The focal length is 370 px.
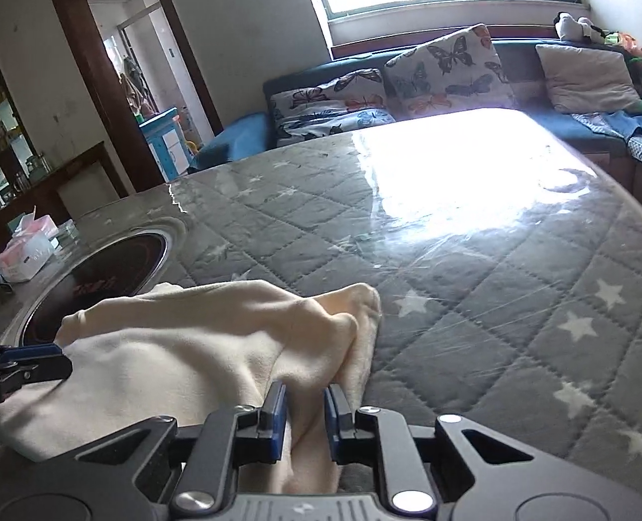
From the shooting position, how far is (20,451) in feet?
0.531

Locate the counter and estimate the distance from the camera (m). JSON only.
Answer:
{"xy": [528, 267], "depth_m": 0.213}

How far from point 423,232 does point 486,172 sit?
0.127m

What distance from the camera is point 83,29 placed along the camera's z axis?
6.087ft

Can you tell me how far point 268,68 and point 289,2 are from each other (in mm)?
433

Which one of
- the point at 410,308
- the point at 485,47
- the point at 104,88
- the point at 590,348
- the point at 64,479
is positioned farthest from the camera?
the point at 104,88

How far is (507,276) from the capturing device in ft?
0.701

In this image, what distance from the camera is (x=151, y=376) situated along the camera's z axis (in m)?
0.173

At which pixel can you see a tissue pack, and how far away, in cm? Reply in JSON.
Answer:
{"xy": [26, 253], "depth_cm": 51.3}

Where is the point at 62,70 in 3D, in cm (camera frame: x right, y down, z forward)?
(-184.1, -148.3, 197.0)

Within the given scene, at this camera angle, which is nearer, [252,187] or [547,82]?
[252,187]

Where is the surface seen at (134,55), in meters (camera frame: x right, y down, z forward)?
(-2.070, -2.440, 3.395)

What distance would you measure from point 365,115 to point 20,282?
1561 millimetres

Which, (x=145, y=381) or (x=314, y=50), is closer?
(x=145, y=381)

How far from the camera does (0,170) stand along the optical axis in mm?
3237

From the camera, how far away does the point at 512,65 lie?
1.613 m

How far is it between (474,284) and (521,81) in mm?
2013

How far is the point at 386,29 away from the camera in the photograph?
225.2cm

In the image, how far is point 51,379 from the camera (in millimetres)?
207
